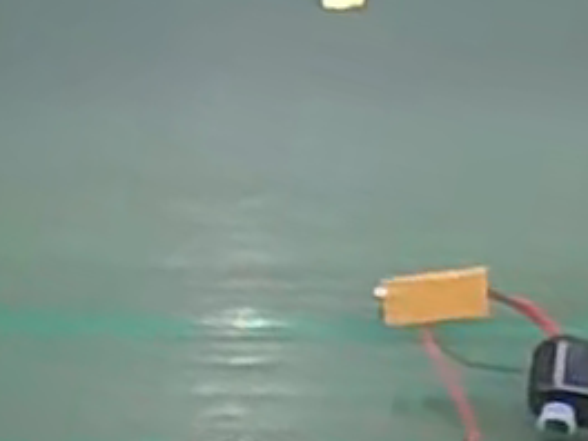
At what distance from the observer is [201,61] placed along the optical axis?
22.94 inches

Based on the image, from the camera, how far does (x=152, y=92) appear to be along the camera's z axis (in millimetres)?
576

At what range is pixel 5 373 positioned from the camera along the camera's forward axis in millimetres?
509

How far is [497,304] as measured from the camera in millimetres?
464

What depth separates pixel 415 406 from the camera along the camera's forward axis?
47.7 centimetres
